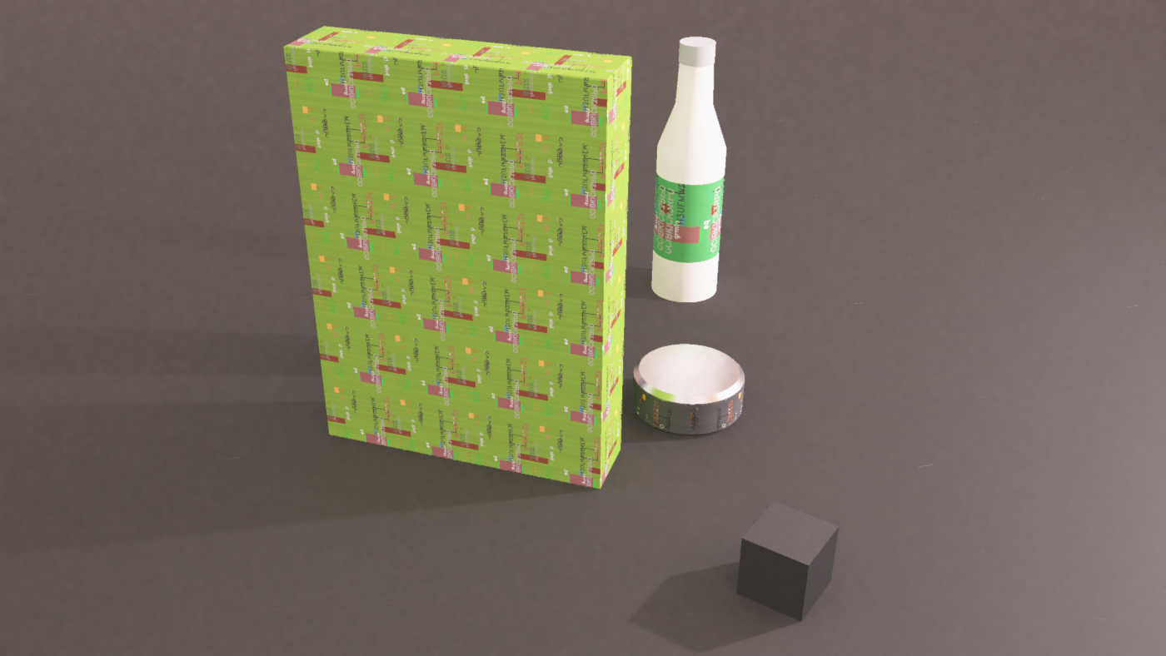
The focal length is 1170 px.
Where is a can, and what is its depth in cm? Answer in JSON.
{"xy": [688, 390], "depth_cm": 87.0}
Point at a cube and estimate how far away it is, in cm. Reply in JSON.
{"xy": [787, 560], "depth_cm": 69.3}
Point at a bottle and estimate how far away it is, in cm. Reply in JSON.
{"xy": [690, 183], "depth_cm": 100.9}
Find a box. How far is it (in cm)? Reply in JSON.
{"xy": [466, 245], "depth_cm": 75.9}
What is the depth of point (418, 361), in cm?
81.6
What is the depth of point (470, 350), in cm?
79.8
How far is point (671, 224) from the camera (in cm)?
103.3
